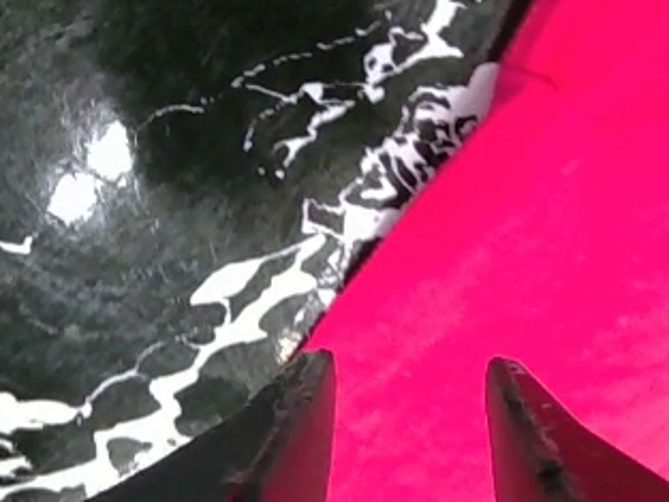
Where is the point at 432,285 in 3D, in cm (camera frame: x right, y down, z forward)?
(2.1, 0.7, 18.0)

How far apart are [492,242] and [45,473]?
0.377ft

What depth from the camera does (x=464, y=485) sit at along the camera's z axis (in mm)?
215

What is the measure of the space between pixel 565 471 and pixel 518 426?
0.02 meters

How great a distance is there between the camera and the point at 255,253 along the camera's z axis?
17.2 centimetres

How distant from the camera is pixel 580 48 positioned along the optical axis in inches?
6.08

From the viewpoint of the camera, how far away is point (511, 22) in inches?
5.99

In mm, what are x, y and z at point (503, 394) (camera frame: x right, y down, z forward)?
(26, 22, 125)

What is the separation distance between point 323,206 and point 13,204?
5.7 cm

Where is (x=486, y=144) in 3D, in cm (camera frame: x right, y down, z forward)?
(3.0, -2.1, 16.4)

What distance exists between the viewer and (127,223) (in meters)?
0.16

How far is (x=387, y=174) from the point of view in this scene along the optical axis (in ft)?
0.55

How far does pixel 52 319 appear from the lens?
17.4 cm

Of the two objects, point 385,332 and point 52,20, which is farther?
point 385,332

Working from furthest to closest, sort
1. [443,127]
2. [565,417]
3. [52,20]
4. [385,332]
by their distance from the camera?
[385,332], [443,127], [52,20], [565,417]

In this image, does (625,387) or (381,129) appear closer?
(381,129)

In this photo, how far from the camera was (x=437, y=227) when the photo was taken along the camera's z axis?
17.2 centimetres

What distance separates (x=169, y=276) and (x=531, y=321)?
0.08 meters

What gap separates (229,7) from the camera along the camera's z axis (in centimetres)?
14.4

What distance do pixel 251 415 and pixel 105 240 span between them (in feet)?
0.22

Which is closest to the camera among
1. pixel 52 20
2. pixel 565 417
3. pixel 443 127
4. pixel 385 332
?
pixel 565 417

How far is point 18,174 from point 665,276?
137 millimetres
